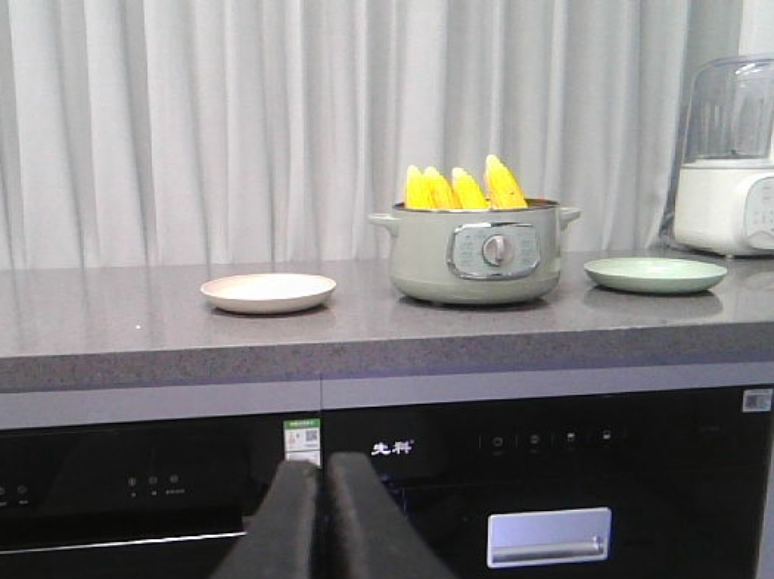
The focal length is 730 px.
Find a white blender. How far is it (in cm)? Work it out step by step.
Location: (762, 155)
Edge pixels: (739, 58), (739, 255)
Span in the image = 255 - 58 = 197 px
Actual span ≈ 36.2 cm
Distance = focal length · actual span / span in the image = 730 · 36.2 / 197 = 134.1 cm
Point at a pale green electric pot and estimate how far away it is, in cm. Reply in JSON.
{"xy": [476, 255], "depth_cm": 95.0}
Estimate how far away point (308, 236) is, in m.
1.453
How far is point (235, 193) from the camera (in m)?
1.424
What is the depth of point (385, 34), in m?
1.400
